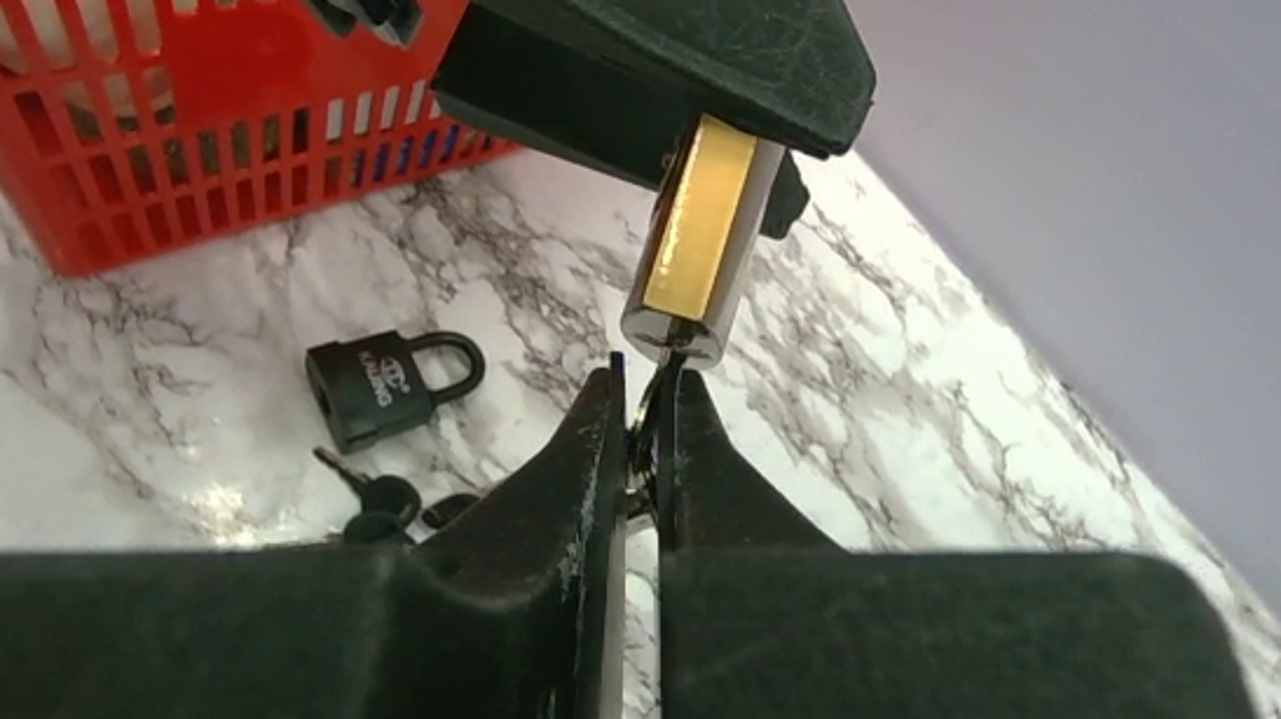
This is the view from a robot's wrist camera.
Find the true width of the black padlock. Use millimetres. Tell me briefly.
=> Around 53 mm across.
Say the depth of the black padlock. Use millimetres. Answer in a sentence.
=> I'd say 464 mm.
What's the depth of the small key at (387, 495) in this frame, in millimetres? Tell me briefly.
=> Somewhere near 450 mm.
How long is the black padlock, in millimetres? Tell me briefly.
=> around 89 mm
